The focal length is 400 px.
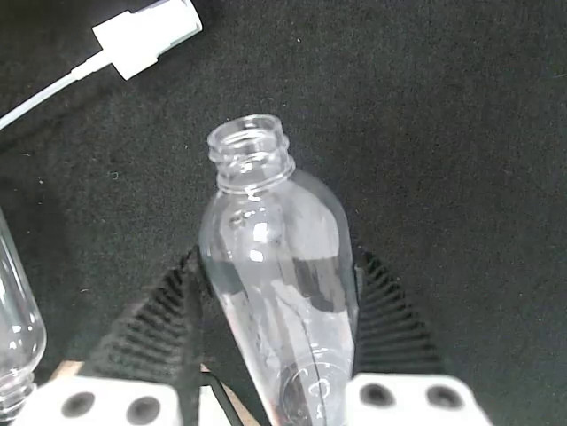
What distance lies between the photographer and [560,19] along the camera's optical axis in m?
0.204

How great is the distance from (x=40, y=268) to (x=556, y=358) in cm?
28.8

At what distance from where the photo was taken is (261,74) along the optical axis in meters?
0.192

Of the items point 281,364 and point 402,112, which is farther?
point 402,112

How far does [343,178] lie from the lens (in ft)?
0.673

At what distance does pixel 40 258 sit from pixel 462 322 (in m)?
0.222

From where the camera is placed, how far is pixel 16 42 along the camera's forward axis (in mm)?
176

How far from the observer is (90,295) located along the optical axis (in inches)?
7.71

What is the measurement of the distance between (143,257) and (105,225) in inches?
0.92

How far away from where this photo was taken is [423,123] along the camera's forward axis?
20.6 centimetres

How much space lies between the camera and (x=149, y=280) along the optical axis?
7.79 inches

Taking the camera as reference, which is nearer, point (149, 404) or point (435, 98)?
point (149, 404)

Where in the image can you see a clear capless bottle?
[275,266]

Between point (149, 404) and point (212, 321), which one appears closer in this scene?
point (149, 404)

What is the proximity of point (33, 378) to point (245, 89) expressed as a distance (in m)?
0.165

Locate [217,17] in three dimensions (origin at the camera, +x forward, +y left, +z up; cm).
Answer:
(18.6, 2.8, 8.7)

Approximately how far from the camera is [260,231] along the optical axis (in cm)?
11.9

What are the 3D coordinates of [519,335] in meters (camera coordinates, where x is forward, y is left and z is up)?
(0.232, -0.139, -0.074)
